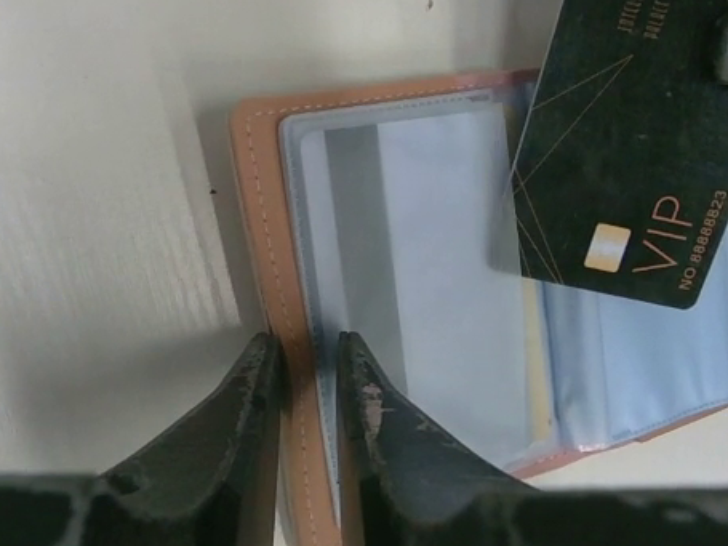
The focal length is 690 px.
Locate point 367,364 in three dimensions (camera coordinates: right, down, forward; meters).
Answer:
(0.000, 0.016, 0.123)

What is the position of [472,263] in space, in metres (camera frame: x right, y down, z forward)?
(0.025, -0.002, 0.165)

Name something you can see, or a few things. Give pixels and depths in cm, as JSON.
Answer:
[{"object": "dark credit card", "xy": [632, 119], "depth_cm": 15.8}]

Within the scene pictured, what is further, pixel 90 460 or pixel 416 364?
pixel 416 364

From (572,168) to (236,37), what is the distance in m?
0.081

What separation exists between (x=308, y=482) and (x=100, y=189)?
76 millimetres

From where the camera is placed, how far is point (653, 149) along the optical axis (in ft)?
0.526

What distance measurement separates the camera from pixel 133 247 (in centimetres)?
14.0

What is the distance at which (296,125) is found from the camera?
0.145 m

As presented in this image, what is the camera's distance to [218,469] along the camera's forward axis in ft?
0.257

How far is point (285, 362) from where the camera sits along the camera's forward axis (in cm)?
14.6

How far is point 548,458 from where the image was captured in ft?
0.591

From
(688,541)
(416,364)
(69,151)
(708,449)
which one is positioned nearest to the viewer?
(688,541)

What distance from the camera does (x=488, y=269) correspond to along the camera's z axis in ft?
0.548

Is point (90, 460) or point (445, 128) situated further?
point (445, 128)

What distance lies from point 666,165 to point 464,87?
4.9cm

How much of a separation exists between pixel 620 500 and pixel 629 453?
0.186m

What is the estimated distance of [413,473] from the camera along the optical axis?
0.257ft
